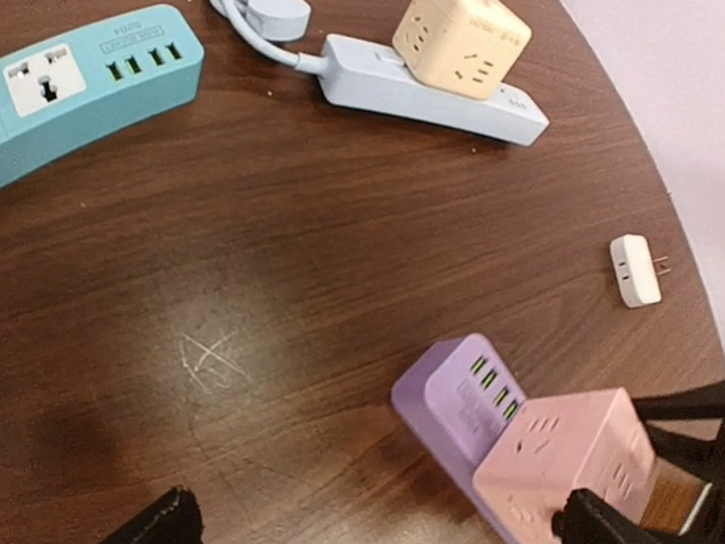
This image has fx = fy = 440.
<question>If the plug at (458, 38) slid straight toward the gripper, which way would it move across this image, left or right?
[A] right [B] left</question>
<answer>[B]</answer>
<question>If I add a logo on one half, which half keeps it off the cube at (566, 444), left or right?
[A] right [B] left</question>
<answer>[B]</answer>
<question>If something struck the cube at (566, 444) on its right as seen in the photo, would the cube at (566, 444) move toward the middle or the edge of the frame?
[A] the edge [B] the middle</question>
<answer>[B]</answer>
